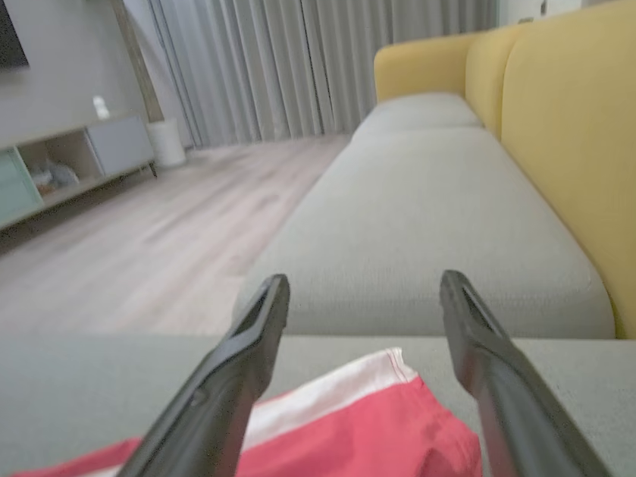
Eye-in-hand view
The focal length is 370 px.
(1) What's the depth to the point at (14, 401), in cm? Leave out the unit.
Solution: 39.7
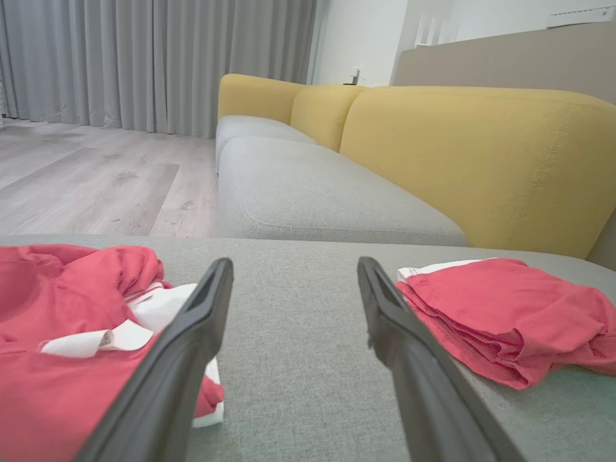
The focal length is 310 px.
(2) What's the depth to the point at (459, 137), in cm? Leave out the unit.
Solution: 88.7
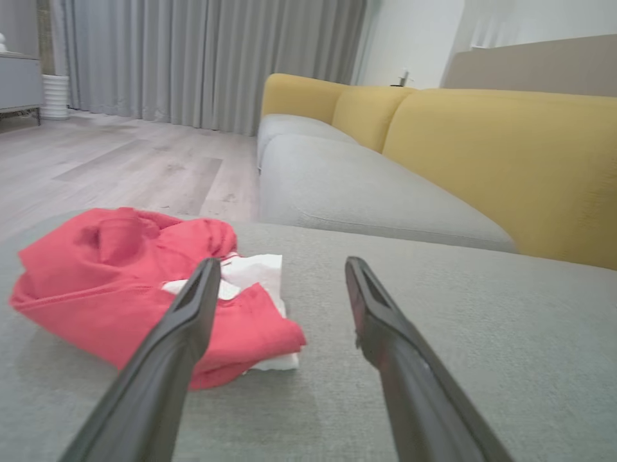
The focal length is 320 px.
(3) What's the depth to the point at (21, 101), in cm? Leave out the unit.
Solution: 199.5
